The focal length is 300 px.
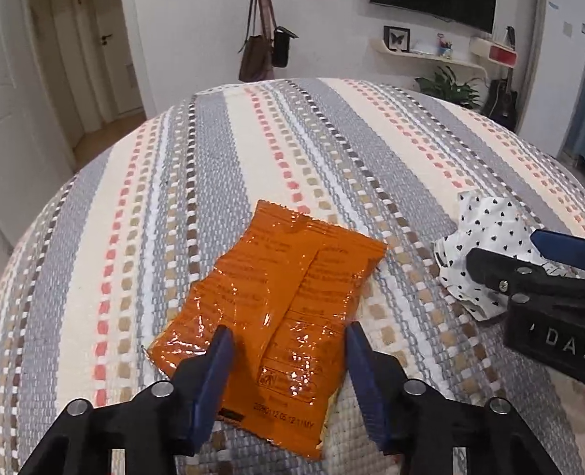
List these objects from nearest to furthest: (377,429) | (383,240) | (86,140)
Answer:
(377,429)
(383,240)
(86,140)

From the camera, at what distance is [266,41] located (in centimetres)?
114.1

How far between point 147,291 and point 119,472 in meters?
0.09

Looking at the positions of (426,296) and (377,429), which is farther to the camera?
(426,296)

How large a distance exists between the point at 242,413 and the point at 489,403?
8.5 centimetres

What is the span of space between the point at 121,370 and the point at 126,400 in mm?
15

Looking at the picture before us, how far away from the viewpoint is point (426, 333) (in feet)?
0.41

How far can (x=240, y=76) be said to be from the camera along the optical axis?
1.25 metres

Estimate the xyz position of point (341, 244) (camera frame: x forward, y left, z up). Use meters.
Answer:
(0.148, -0.025, -0.003)

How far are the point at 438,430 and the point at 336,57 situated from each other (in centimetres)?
185.9

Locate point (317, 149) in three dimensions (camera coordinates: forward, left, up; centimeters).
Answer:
(22.8, -1.9, 7.0)

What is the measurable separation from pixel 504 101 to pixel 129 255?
2.76 meters

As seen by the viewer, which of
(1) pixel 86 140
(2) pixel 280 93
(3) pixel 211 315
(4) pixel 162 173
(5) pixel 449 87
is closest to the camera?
(3) pixel 211 315

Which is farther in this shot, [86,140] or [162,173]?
[86,140]

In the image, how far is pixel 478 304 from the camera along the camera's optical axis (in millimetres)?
125

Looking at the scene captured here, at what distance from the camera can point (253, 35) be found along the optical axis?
118.7cm

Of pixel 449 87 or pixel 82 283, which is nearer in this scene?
pixel 82 283

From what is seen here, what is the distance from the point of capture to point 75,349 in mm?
114

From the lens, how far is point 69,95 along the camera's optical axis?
202.4 cm

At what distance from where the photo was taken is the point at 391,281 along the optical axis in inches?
5.66

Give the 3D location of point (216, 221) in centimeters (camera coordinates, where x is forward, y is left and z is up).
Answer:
(17.6, 4.6, 1.0)

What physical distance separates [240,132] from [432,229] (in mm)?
181

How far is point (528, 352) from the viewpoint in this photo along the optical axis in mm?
71
